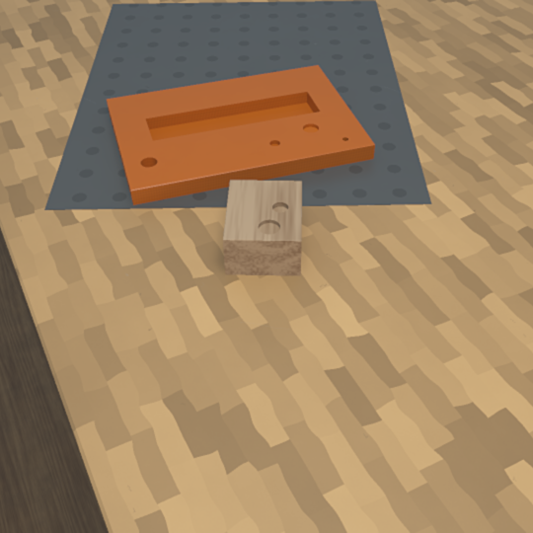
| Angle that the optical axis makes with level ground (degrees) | 44 degrees |
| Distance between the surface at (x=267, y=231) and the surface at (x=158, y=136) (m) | 0.188 m |
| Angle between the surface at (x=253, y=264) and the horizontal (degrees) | 90 degrees |
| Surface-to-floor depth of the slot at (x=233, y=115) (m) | 0.012 m |
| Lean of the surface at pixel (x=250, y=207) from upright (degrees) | 90 degrees |
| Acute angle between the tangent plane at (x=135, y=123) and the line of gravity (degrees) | 90 degrees |
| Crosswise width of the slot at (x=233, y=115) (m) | 0.036 m |
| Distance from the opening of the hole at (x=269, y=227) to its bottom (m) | 0.003 m |
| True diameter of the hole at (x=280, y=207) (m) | 0.012 m |
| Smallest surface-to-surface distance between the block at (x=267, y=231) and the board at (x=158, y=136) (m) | 0.034 m |
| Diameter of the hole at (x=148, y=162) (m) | 0.014 m |
